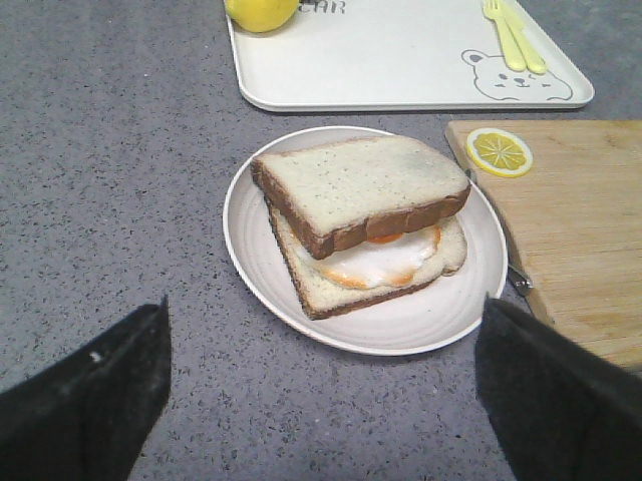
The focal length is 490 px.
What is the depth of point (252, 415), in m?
0.272
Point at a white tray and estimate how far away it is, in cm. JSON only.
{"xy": [348, 54], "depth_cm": 52.0}
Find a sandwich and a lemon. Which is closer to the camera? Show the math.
Sandwich: at (362, 209), depth: about 31.5 cm
Lemon: at (255, 20), depth: about 49.1 cm
Comparison: 31.5 < 49.1
Closer: sandwich
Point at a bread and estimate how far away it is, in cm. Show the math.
Position in the image: (348, 192)
Endpoints: (277, 208), (467, 177)
Apparent size = sqrt((467 - 277)^2 + (208 - 177)^2) = 193 px
Actual size: about 13.6 cm
Distance = focal length * actual size / apparent size = 490 * 13.6 / 193 = 34.5 cm
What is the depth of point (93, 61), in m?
0.449
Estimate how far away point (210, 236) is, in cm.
34.6
